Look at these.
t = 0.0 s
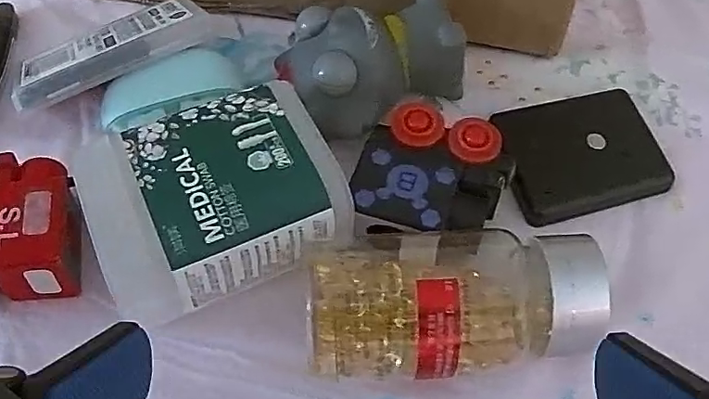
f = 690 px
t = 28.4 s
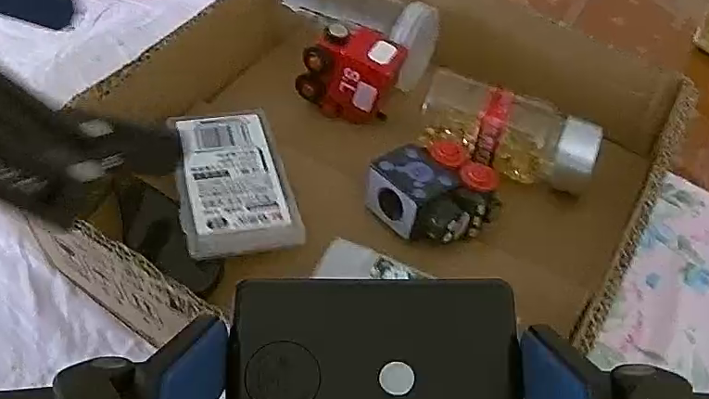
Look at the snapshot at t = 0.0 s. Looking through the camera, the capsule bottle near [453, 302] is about 8 inches away.
